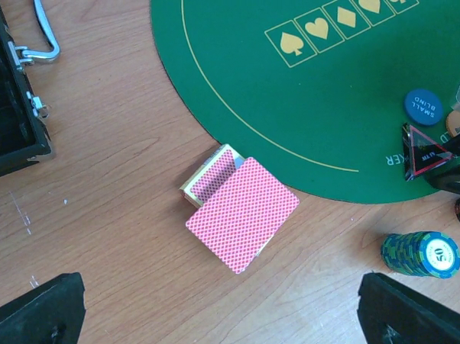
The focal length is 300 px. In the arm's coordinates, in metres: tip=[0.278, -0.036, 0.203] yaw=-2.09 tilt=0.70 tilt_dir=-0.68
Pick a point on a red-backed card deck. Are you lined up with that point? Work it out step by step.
Red-backed card deck: pixel (241, 217)
Where the gripper would land, going straight down: (194, 273)
Error right in the image ≈ 0.040 m
Error up in the image ≈ 0.049 m
Image right, in the arm's axes = (cos(yaw), sin(yaw)) = (cos(-2.09), sin(-2.09)) = (-0.496, -0.868)
Image up, in the arm's axes = (-sin(yaw), cos(yaw)) = (0.868, -0.496)
Move = error right · image right + error up · image up = 0.040 · (-0.496, -0.868) + 0.049 · (0.868, -0.496) = (0.023, -0.059) m
Target = tip + move = (0.278, -0.036) + (0.023, -0.059) = (0.301, -0.095) m
Distance to move = √(0.023² + (-0.059)²) = 0.063 m
Lined up (within 0.02 m)? 0.063 ≥ 0.02, so no
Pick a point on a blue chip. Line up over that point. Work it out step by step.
Blue chip: pixel (423, 106)
Where the gripper would land, going straight down: (194, 273)
Error right in the image ≈ 0.271 m
Error up in the image ≈ 0.192 m
Image right, in the arm's axes = (cos(yaw), sin(yaw)) = (cos(-2.09), sin(-2.09)) = (-0.496, -0.868)
Image up, in the arm's axes = (-sin(yaw), cos(yaw)) = (0.868, -0.496)
Move = error right · image right + error up · image up = 0.271 · (-0.496, -0.868) + 0.192 · (0.868, -0.496) = (0.032, -0.330) m
Target = tip + move = (0.278, -0.036) + (0.032, -0.330) = (0.310, -0.366) m
Distance to move = √(0.032² + (-0.330)²) = 0.332 m
Lined up before moving (within 0.02 m)? 0.332 ≥ 0.02, so no
